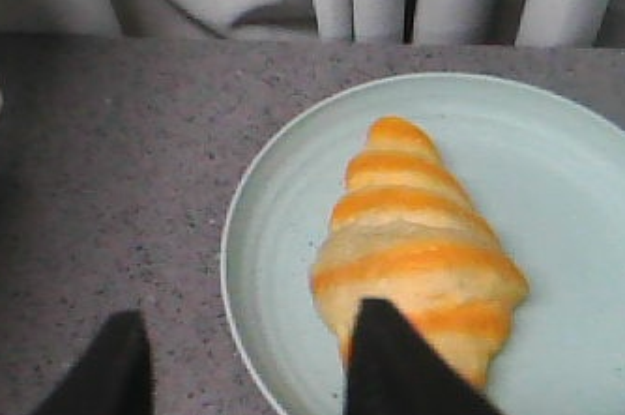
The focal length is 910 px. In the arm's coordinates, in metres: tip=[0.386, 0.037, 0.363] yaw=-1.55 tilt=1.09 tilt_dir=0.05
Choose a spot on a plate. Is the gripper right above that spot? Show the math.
Plate: pixel (603, 386)
Where the gripper would land: below the image
Error right in the image ≈ 0.122 m
Error up in the image ≈ 0.108 m
Image right, in the arm's axes = (cos(yaw), sin(yaw)) = (cos(-1.55), sin(-1.55)) = (0.021, -1.000)
Image up, in the arm's axes = (-sin(yaw), cos(yaw)) = (1.000, 0.021)
Move = error right × image right + error up × image up = 0.122 × (0.021, -1.000) + 0.108 × (1.000, 0.021) = (0.111, -0.120) m
New position = tip + move = (0.386, 0.037) + (0.111, -0.120) = (0.497, -0.083) m
Length of the move = √(0.111² + (-0.120)²) = 0.163 m
Lined up (within 0.02 m)? 0.163 ≥ 0.02, so no
